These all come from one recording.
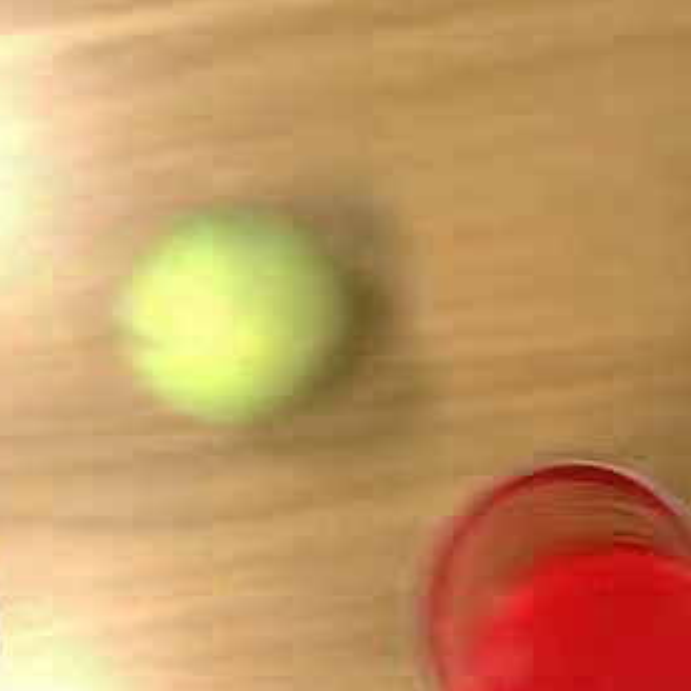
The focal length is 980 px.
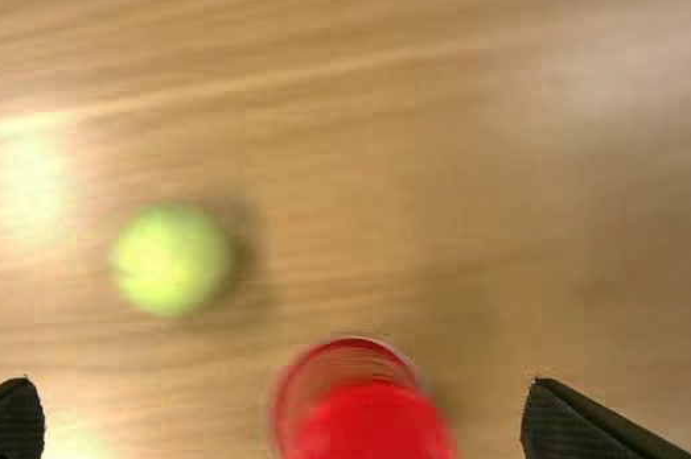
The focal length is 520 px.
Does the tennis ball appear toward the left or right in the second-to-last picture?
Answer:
Left
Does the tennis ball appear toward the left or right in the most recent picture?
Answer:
Left
